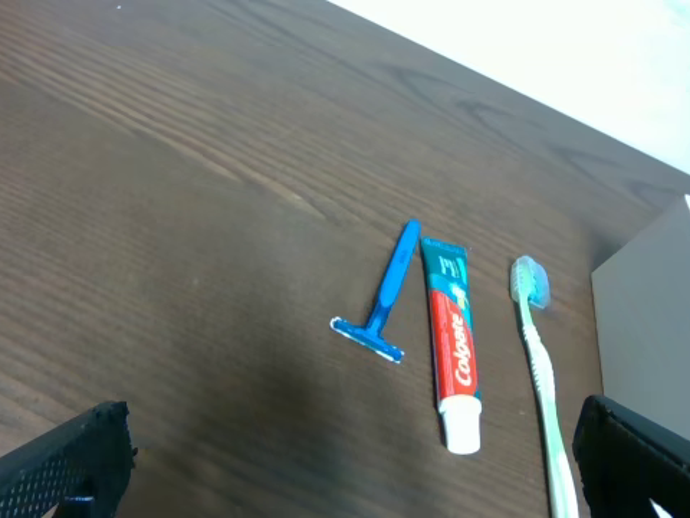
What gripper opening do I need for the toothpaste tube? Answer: Approx. 21 millimeters.
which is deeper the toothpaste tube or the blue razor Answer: The toothpaste tube.
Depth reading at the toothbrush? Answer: Approx. 324 millimeters.
